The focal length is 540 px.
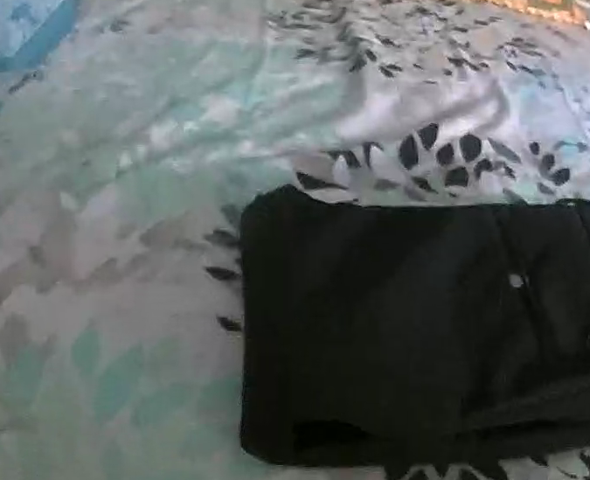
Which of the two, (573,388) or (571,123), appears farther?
(571,123)

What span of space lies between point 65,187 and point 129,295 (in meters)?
0.182

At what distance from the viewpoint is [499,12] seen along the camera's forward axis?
0.984 m

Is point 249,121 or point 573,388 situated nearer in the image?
point 573,388

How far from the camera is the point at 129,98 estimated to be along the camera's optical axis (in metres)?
0.661

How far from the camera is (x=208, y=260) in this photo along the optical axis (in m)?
0.457

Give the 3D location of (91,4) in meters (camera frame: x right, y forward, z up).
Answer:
(-0.396, 0.970, 0.495)

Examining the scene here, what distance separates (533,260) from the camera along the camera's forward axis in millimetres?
381

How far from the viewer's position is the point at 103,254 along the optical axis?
45.9 centimetres

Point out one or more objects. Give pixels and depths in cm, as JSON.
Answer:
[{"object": "black pants", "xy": [445, 327], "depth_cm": 35.1}, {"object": "floral bedspread", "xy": [113, 327], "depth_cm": 39.4}]

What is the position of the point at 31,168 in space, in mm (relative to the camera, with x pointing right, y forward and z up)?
(-293, 555, 91)

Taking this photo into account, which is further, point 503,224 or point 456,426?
point 503,224

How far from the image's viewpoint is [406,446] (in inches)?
12.03

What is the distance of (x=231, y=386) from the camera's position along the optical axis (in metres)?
0.357

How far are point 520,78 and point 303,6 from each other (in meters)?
0.433

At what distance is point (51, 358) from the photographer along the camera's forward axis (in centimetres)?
36.8

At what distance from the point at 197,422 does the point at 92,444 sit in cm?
7.2

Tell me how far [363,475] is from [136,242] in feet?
0.941
